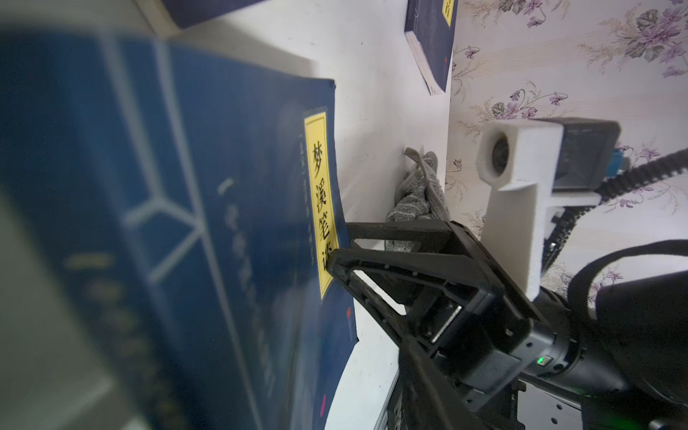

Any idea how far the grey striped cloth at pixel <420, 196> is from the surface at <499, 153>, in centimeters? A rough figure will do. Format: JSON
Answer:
{"value_cm": 14}
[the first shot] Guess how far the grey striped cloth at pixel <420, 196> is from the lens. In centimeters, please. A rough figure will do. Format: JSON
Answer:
{"value_cm": 26}
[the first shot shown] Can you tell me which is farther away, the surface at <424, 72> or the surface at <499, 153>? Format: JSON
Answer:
{"value": "surface at <424, 72>"}
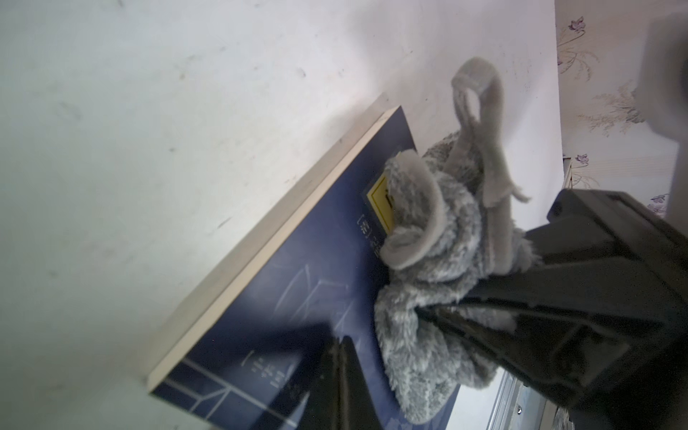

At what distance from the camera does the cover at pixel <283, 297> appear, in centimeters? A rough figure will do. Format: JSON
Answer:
{"value_cm": 8}
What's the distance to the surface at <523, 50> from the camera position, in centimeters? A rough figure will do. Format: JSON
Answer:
{"value_cm": 26}
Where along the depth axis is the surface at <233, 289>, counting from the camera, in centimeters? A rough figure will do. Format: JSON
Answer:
{"value_cm": 8}
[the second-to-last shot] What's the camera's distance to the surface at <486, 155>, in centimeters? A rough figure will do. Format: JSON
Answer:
{"value_cm": 13}
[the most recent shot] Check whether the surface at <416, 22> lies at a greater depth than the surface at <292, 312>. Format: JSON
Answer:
{"value": true}
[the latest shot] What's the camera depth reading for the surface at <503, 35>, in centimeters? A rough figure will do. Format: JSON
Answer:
{"value_cm": 22}
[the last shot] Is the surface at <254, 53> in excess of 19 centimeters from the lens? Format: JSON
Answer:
{"value": false}
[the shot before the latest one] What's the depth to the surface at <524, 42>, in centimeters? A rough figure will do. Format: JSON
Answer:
{"value_cm": 47}
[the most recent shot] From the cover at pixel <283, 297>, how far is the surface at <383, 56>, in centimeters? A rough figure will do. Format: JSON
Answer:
{"value_cm": 11}
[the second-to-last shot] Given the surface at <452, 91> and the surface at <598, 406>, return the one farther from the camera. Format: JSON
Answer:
{"value": "surface at <452, 91>"}
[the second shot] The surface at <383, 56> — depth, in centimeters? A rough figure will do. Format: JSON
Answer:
{"value_cm": 11}
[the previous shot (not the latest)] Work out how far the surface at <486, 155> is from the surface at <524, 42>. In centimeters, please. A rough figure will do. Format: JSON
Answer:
{"value_cm": 53}
